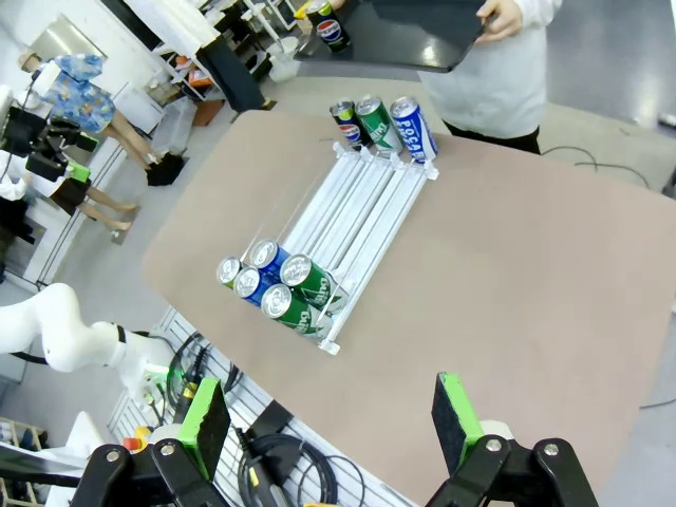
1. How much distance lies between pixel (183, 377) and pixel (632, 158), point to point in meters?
About 1.94 meters
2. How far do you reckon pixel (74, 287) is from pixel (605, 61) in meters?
About 4.64 meters
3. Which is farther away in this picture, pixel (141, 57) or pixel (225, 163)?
Pixel (141, 57)
